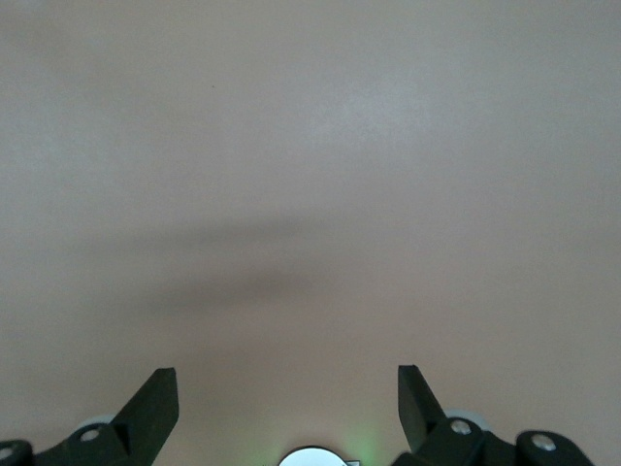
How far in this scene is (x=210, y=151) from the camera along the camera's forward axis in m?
0.61

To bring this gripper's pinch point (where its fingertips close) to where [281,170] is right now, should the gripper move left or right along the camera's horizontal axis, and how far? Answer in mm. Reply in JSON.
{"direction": "left", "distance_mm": 40}

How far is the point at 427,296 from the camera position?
25.83 inches

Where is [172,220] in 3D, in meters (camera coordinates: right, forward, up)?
(-0.238, 0.634, 0.023)

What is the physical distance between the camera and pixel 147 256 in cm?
64.8

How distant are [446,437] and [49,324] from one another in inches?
30.66

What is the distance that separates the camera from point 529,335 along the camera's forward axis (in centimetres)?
66.7

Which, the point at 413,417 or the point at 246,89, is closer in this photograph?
the point at 413,417

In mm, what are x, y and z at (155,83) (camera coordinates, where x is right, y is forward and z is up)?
(-248, 589, 239)

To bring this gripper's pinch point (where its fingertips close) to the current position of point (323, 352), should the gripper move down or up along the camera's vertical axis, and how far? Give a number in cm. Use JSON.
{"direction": "down", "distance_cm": 15.4}

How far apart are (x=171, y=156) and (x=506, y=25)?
56.1 cm

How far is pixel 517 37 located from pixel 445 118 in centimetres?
15.7

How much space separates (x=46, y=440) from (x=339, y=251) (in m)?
0.67

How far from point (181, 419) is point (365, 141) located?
2.008ft

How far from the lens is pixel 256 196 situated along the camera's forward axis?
625 millimetres

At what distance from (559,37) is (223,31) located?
0.51m

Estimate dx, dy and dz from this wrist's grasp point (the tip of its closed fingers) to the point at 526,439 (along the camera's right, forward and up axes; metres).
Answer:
(0.067, -0.067, 0.006)

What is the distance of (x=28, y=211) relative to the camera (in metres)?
0.64

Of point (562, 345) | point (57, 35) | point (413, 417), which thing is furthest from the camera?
point (562, 345)

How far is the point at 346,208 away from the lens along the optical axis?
24.75 inches

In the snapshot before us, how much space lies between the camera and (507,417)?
0.70 metres

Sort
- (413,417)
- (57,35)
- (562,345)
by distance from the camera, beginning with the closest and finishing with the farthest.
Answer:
1. (413,417)
2. (57,35)
3. (562,345)

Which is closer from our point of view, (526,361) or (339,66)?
(339,66)

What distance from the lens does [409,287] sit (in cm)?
65.4

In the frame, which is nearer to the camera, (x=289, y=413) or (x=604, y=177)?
(x=604, y=177)

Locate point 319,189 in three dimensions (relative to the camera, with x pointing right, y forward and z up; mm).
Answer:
(11, 623, 74)

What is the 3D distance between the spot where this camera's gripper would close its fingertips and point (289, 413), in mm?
608
